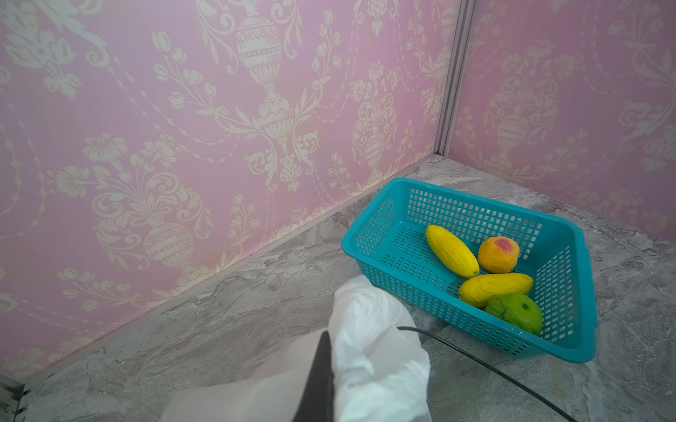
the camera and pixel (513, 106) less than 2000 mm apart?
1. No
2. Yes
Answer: 2
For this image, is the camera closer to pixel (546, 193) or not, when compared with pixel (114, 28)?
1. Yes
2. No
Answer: 2
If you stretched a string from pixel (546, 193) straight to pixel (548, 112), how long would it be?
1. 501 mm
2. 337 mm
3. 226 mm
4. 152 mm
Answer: 3
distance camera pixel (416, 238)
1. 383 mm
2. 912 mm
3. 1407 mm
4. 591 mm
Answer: 4
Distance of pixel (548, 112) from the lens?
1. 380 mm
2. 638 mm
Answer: 2
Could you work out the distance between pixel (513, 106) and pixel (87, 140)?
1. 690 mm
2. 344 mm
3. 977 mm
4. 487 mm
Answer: 3
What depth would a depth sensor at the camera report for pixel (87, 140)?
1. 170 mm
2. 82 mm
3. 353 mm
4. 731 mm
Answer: 3
